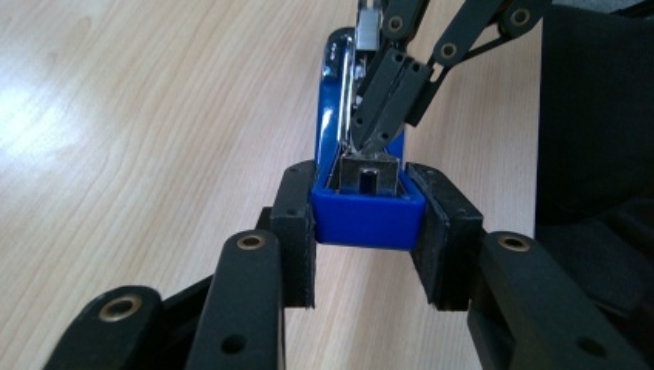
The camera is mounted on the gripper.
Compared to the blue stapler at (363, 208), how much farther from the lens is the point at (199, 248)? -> 101 mm
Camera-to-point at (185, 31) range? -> 259 mm
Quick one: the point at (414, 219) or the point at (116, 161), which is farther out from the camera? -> the point at (116, 161)
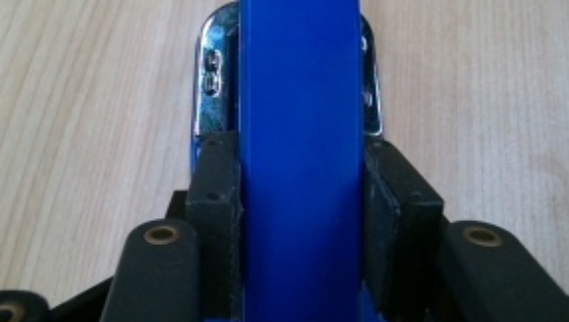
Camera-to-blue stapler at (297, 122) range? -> 85 mm
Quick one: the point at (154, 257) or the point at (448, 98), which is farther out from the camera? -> the point at (448, 98)
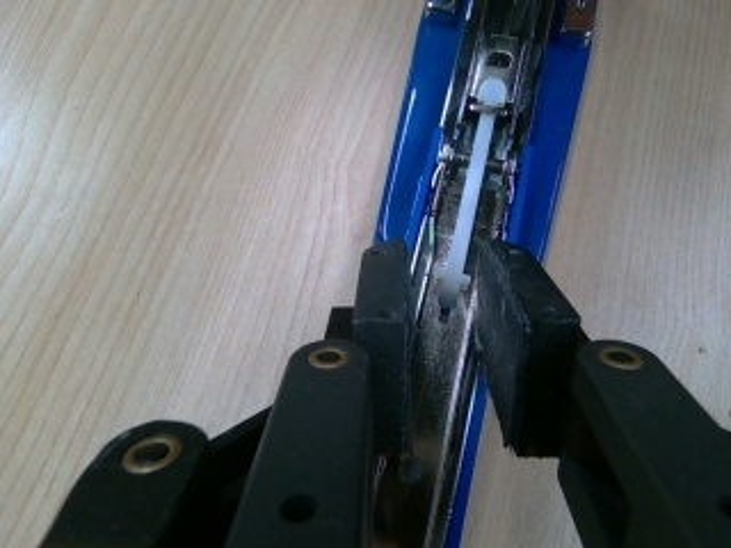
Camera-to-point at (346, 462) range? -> 55 mm
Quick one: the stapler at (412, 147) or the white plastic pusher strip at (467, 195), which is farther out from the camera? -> the stapler
